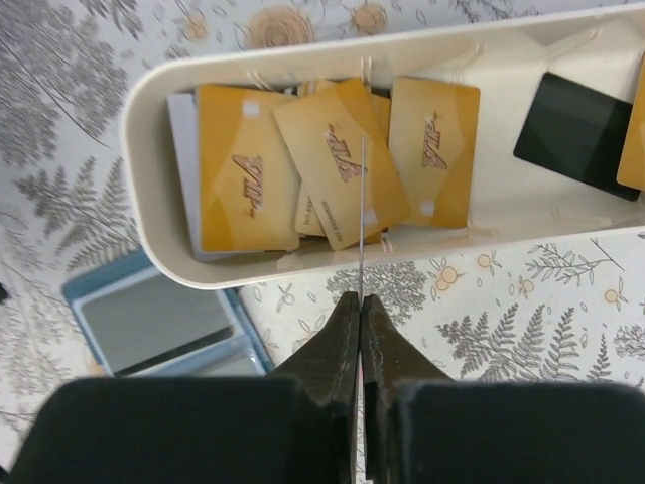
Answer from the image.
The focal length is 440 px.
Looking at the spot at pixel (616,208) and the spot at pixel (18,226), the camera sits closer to the spot at pixel (616,208).
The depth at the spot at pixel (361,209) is 0.248 meters.
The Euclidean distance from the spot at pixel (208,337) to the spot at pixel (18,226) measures 0.142 meters.
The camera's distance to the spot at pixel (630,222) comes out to 0.229 meters.
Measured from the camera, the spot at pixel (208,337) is 0.284 meters away.
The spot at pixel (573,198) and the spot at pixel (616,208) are 0.028 meters apart.
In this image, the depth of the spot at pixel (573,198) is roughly 0.261 meters.
